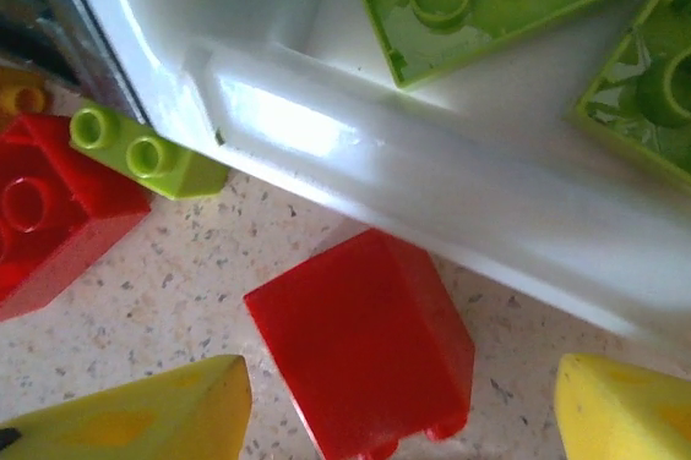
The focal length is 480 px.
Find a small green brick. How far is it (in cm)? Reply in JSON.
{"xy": [148, 153], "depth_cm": 10.8}
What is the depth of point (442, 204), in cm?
7.6
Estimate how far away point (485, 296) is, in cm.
11.7
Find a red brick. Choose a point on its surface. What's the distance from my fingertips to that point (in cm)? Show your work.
Where the fingertips would meet: pixel (400, 378), depth ≈ 9.3 cm
Red brick: pixel (362, 344), depth ≈ 9.1 cm
Ahead = object depth − fingertip depth = 9.1 − 9.3 = -0.2 cm
Right of the fingertips ≈ -0.7 cm
Down from the fingertips ≈ -0.7 cm
Straight-line distance = √(ahead² + right² + down²) = √((-0.2)² + (-0.7)² + (-0.7)²) = 1.0 cm
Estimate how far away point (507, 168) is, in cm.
7.0
